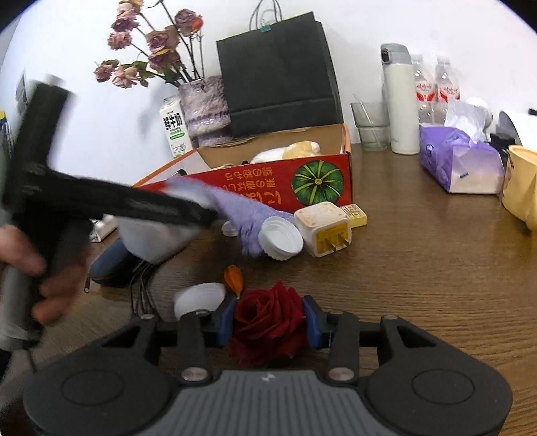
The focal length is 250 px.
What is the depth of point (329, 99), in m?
0.436
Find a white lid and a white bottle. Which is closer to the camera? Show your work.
White lid: at (280, 239), depth ~ 21.3 cm
White bottle: at (399, 82), depth ~ 34.9 cm
Depths: 21.3 < 34.9
Closer: white lid
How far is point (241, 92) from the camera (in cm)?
49.5
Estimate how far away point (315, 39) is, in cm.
36.8
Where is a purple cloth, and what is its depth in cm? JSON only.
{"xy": [247, 214], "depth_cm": 23.1}
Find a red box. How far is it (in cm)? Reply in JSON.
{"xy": [289, 185], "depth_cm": 27.7}
